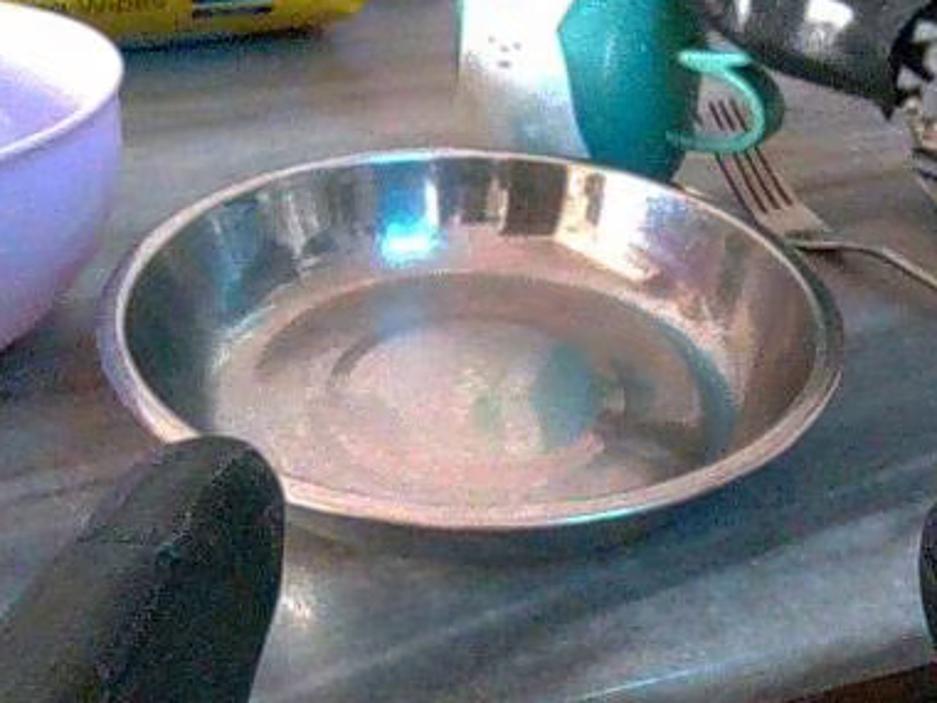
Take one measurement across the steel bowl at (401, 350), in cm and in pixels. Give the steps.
True size ~ 14.8 cm
Edge pixels: (102, 350), (839, 350)
Size in pixels = 839 - 102 = 737 px
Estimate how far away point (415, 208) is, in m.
0.27
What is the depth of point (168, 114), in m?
0.36
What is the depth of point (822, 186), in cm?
34.3
